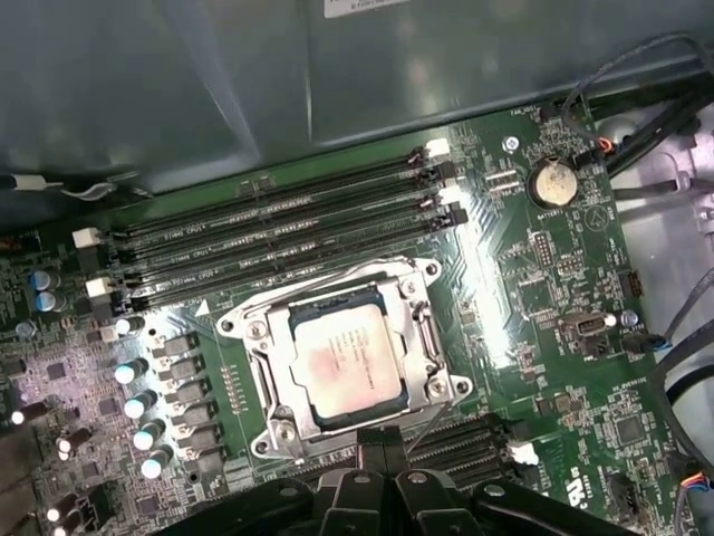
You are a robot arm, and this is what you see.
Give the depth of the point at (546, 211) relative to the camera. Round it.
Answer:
21 cm.
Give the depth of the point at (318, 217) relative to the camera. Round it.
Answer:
20 cm.
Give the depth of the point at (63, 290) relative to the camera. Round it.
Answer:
19 cm.
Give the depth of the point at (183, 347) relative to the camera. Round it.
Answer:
19 cm.
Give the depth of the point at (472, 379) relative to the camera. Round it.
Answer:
20 cm.
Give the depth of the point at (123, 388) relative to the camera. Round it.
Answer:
19 cm.
